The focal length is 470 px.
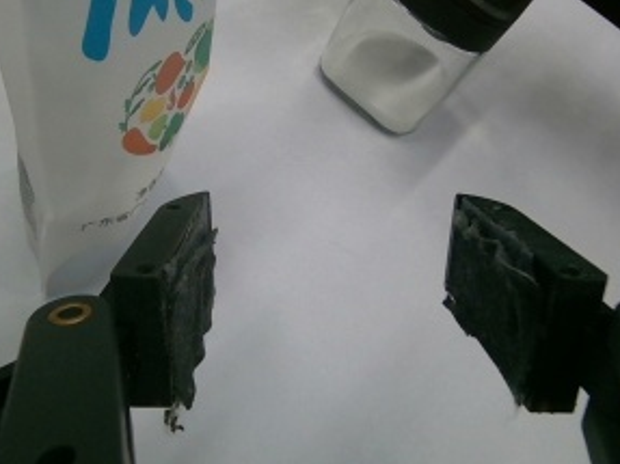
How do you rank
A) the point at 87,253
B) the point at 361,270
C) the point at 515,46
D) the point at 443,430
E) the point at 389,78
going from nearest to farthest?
the point at 87,253, the point at 443,430, the point at 361,270, the point at 389,78, the point at 515,46

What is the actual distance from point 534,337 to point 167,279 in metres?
0.061

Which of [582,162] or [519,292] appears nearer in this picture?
[519,292]

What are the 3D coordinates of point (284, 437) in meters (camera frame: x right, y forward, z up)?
(-0.010, 0.169, -0.074)

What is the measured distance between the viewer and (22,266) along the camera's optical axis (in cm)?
16.2

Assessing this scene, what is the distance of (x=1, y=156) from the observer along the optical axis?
0.178 meters

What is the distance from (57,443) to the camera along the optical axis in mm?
49

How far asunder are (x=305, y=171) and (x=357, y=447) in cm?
12.8

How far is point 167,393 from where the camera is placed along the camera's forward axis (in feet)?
0.256

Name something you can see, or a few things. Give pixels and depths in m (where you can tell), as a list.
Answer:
- clear jar (400, 61)
- white pouch (100, 104): 0.109 m
- white sheet (335, 417): 0.180 m

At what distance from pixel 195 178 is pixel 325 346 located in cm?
9.3

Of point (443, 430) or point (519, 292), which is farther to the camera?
point (443, 430)

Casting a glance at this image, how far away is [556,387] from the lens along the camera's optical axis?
0.081 meters

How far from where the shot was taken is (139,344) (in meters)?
0.075

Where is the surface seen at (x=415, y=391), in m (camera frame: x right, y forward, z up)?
(0.044, 0.199, -0.067)

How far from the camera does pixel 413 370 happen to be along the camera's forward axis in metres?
0.204

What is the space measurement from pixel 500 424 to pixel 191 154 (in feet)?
0.597

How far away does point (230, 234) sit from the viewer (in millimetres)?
202
